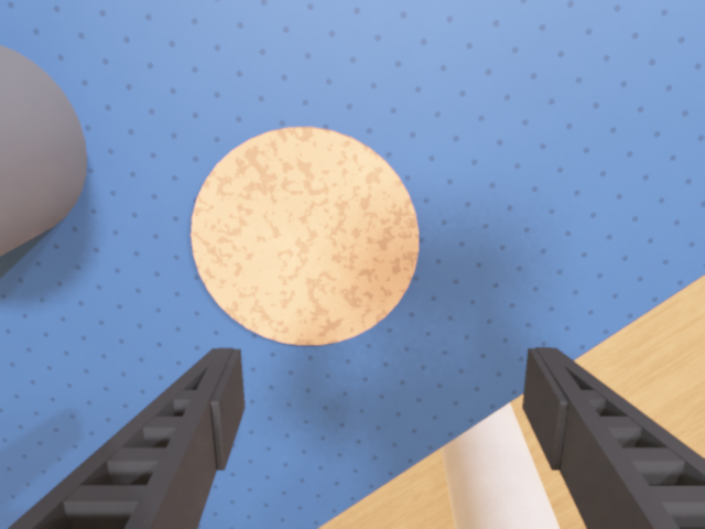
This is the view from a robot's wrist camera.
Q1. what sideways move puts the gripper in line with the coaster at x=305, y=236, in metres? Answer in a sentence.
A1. The lateral offset of the coaster at x=305, y=236 from the gripper fingertips is 0.028 m to the left.

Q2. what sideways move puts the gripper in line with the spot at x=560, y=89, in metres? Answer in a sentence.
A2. The lateral offset of the spot at x=560, y=89 from the gripper fingertips is 0.072 m to the right.

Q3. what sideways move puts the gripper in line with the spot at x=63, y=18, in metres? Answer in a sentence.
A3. The lateral offset of the spot at x=63, y=18 from the gripper fingertips is 0.118 m to the left.

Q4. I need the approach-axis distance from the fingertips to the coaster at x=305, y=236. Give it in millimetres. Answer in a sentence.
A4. Counting only the direction the gripper points, the coaster at x=305, y=236 is ahead of the jaw tips by 120 mm.

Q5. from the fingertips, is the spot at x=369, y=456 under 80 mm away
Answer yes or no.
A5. No.

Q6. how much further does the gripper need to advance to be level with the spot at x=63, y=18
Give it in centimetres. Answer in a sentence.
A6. The forward distance from the fingertips along the gripper's pointing direction to the spot at x=63, y=18 is 12.4 cm.

